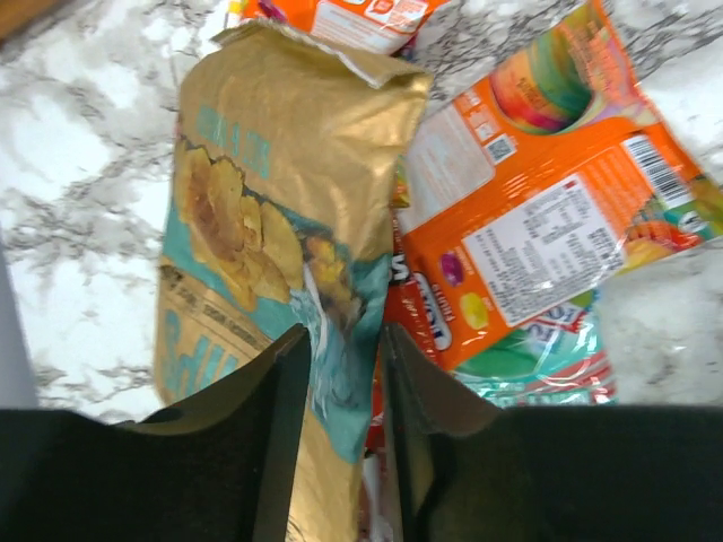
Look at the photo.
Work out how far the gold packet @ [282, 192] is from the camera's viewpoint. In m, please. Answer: It's roughly 0.177m from the lens.
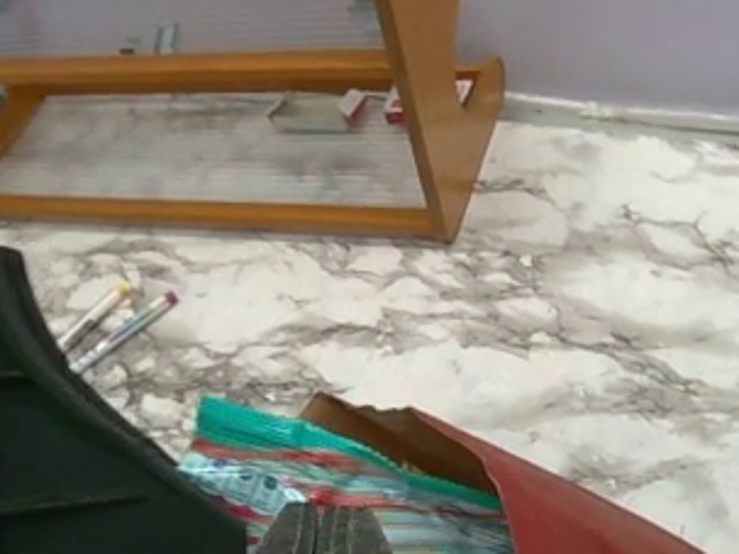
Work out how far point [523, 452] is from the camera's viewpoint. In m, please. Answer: It's roughly 0.581m from the lens.
